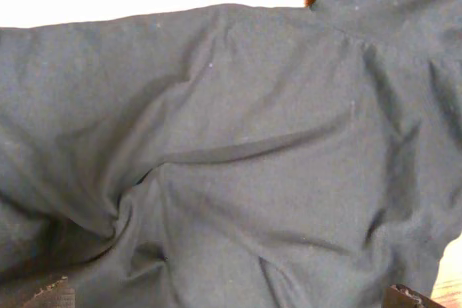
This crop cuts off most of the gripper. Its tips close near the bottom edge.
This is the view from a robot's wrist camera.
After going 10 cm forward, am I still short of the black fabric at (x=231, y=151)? Yes.
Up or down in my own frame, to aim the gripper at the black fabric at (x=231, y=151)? Down.
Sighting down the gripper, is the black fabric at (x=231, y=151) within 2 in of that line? Yes.
